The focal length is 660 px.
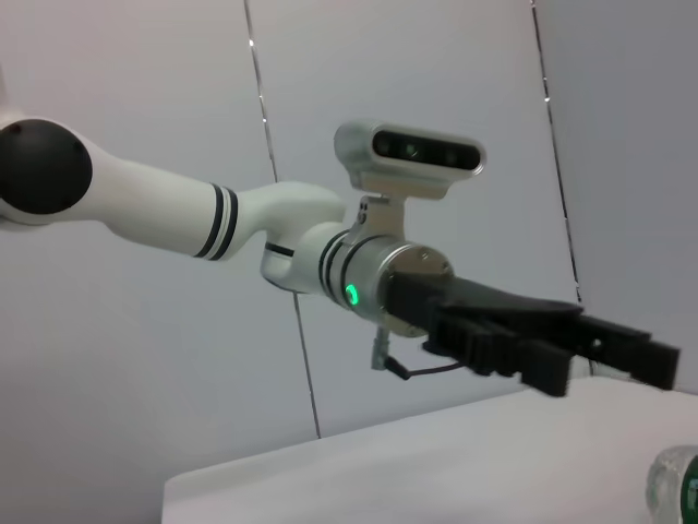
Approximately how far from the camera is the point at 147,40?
82.2 cm

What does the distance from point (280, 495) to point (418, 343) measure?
0.31 m

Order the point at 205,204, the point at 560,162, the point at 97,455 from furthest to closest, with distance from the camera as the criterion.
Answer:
the point at 560,162
the point at 97,455
the point at 205,204

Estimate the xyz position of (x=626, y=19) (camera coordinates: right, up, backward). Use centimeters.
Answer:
(31.0, 28.1, -76.6)

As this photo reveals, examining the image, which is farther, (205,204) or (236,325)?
(236,325)

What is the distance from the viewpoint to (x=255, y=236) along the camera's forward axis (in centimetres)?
84.5

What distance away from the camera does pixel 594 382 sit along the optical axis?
90.5 cm

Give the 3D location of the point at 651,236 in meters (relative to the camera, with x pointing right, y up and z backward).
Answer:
(0.348, 0.032, -0.786)

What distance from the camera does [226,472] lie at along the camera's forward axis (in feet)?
2.50

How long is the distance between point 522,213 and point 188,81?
48.1 cm

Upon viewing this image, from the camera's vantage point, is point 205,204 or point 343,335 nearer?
point 205,204

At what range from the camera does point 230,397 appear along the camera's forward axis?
0.83m

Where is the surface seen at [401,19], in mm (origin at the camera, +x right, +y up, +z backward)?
(61, 328, -893)

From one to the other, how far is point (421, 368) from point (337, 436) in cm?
14.5

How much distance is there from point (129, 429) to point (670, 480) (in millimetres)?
613

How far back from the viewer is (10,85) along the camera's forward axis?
78.3cm

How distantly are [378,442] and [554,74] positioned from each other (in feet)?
1.79

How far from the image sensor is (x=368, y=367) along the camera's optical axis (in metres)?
0.88

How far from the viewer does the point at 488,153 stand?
0.92 m

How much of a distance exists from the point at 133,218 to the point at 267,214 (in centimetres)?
9.8

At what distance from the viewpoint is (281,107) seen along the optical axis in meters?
0.86

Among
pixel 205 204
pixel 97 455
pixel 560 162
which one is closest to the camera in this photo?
pixel 205 204
